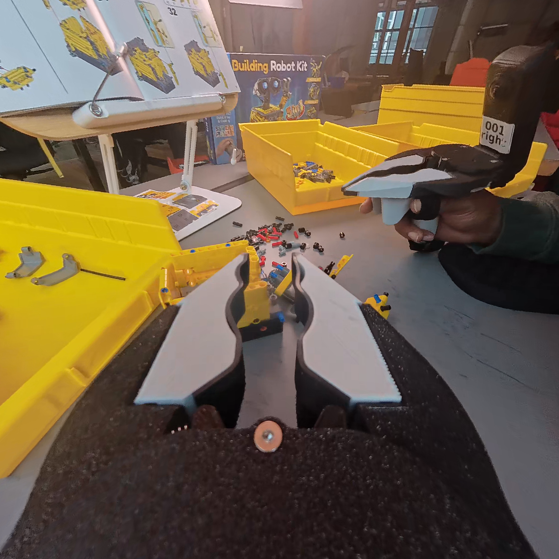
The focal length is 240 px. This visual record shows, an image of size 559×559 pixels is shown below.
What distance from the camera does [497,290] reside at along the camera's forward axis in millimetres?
276

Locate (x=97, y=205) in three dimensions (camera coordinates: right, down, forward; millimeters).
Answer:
(-189, -76, 248)

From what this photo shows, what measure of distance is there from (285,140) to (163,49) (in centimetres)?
34.9

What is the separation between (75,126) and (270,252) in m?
0.250

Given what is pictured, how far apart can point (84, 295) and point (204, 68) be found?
1.163ft

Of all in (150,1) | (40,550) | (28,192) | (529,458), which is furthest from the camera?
(150,1)

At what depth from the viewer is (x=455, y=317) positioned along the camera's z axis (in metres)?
0.266

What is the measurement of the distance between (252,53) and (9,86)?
1.693 feet

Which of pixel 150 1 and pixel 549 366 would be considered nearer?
pixel 549 366

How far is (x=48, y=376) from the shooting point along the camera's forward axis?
0.491 feet

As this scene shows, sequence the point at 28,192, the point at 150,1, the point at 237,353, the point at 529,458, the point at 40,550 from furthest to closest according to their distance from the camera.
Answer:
the point at 150,1 > the point at 28,192 > the point at 529,458 > the point at 237,353 > the point at 40,550

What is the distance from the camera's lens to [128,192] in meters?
0.508

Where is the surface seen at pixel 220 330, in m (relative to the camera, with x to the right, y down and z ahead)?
(-0.020, 0.017, 0.083)

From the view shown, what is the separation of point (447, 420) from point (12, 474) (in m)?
0.248

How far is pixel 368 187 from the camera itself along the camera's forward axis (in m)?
0.257

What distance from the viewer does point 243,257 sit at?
4.98 inches

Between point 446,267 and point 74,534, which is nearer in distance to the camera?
point 74,534

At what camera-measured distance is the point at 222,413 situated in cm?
17.6

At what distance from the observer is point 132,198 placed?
236 mm

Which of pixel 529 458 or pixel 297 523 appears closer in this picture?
pixel 297 523

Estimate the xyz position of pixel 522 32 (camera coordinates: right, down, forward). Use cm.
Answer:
(343.0, -349.8, 357.0)

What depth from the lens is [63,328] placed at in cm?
23.5

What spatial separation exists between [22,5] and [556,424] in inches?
21.50
